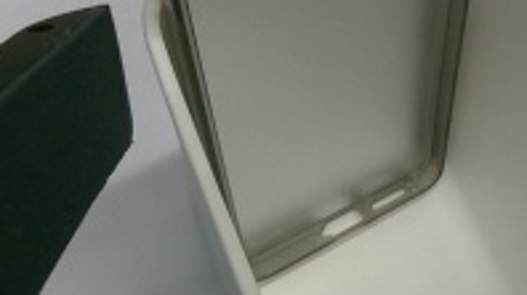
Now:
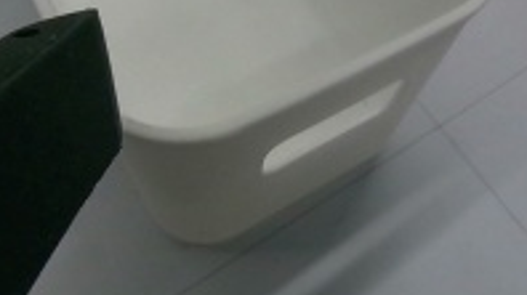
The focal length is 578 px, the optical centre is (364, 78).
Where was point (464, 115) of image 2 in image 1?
out of view
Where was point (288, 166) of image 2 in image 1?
out of view
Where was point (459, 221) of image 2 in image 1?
out of view
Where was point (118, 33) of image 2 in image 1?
out of view
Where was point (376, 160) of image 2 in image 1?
out of view
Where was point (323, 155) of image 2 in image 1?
out of view
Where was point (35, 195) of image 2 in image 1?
on the gripper
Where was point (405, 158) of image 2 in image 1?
out of view
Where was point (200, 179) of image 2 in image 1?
out of view
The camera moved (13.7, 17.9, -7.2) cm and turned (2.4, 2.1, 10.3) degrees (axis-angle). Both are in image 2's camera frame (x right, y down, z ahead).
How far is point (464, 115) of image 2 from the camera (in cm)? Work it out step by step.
Match in image 1: out of view, so can't triangulate
Estimated depth ≈ 22.4 cm
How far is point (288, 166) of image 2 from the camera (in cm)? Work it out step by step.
Match in image 1: out of view, so can't triangulate
Estimated depth ≈ 14.7 cm
